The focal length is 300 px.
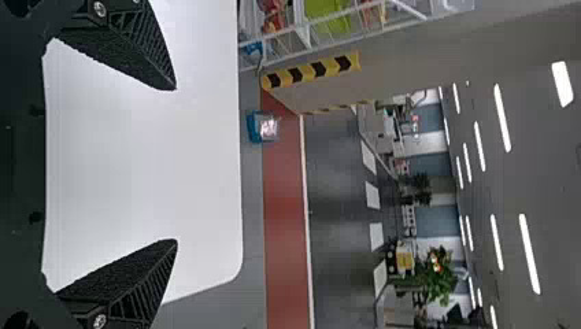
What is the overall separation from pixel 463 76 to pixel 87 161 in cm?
276.7

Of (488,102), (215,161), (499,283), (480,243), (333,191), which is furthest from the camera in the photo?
(480,243)

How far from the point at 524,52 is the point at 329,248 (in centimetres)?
264.3

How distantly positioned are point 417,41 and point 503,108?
15.193 ft

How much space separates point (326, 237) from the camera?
3.562m

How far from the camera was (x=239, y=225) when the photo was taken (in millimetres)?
495

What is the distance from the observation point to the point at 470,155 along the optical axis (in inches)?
335.23

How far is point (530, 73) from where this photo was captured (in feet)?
13.457

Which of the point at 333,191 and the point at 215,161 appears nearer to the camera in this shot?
the point at 215,161

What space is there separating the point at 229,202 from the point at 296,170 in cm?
244.9

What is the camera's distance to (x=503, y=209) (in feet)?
20.418

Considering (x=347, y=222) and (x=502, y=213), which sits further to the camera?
(x=502, y=213)

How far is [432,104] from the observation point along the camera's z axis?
11884 millimetres

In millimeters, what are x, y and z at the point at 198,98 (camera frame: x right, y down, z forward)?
(-146, -98, 446)

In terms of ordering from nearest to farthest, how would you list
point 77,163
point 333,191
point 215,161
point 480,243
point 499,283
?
point 77,163 → point 215,161 → point 333,191 → point 499,283 → point 480,243

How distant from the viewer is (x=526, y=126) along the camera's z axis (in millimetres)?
4501

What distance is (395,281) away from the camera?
305.10 inches

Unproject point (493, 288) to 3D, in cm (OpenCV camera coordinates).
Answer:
(532.6, 335.5, 788.8)

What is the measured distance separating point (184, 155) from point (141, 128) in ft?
0.234

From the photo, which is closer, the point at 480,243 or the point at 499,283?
the point at 499,283

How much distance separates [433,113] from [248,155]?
11524mm

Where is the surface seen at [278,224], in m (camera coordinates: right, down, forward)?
(-0.131, 0.494, 2.417)

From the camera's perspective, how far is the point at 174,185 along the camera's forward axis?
0.380 metres
